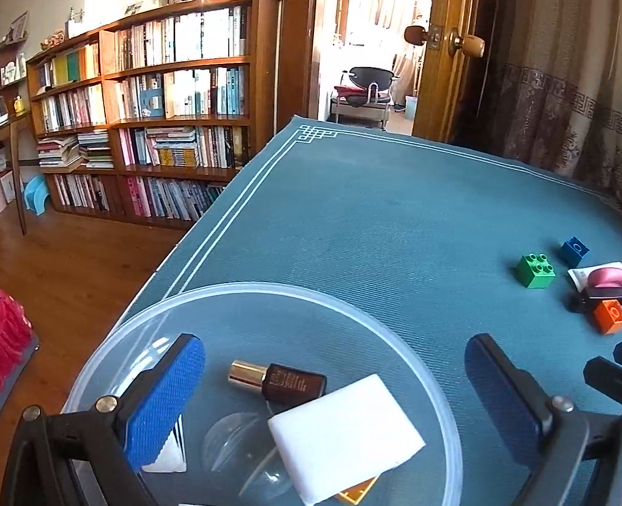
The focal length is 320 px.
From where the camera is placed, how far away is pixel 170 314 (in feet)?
0.643

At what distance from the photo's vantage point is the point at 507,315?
9.31 inches

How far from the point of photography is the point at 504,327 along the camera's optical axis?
0.226 m

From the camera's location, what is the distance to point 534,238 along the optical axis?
1.058ft

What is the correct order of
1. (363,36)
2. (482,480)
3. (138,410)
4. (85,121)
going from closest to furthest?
(138,410), (482,480), (85,121), (363,36)

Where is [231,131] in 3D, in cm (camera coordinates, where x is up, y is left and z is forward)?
(50.6, 34.3, 122.3)

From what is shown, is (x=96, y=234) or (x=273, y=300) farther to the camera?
(x=96, y=234)

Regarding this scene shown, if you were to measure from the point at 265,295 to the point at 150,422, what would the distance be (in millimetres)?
142

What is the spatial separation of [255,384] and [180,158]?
55.10 inches

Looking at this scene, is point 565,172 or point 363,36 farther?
point 363,36

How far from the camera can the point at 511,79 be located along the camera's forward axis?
636 mm

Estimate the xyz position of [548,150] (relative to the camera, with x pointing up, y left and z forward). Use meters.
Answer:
(0.254, -0.585, 0.582)

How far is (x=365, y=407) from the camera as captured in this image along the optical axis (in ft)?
0.433

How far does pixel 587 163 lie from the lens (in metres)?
0.513

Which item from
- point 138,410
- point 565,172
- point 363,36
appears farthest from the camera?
point 363,36

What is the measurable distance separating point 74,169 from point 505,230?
6.492ft

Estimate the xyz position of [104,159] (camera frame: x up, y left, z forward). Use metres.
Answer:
(0.488, 1.122, 1.367)

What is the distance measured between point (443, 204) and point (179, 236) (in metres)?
1.377

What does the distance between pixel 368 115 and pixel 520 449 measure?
3.122 meters

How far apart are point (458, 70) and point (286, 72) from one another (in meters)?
0.782

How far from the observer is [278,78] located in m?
1.196

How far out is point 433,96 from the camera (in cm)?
56.2

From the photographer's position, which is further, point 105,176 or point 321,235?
point 105,176
